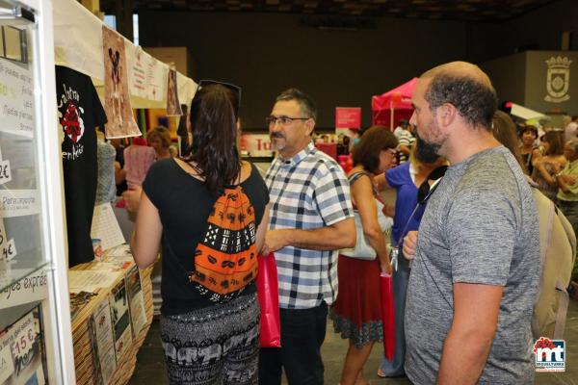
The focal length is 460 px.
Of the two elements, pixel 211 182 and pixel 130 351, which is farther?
pixel 130 351

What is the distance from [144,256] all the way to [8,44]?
75 cm

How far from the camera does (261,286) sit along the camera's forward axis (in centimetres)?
187

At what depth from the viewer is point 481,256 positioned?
3.29ft

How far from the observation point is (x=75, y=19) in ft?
4.72

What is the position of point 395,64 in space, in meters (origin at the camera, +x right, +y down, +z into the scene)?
(3.83, -4.62, 16.50)

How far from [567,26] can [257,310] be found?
15642 mm

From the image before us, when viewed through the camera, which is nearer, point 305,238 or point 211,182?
point 211,182

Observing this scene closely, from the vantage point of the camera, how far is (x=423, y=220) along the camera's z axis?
1.24 m

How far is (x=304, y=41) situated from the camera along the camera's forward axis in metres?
15.8

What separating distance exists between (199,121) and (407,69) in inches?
644

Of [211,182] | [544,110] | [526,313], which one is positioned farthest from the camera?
[544,110]

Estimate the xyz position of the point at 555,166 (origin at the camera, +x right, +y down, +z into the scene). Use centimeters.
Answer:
(313, -30, 539)

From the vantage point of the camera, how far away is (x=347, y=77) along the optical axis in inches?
640

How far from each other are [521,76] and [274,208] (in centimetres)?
1339

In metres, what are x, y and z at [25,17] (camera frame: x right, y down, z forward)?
(-0.50, -0.33, 0.87)

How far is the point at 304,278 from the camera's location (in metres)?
1.97

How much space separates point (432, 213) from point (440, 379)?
400 mm

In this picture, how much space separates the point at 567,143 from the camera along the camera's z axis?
5184 mm

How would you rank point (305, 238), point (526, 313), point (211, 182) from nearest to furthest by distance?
1. point (526, 313)
2. point (211, 182)
3. point (305, 238)

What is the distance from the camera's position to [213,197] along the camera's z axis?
1.40 metres

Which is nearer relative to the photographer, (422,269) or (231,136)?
(422,269)

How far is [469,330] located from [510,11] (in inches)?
684
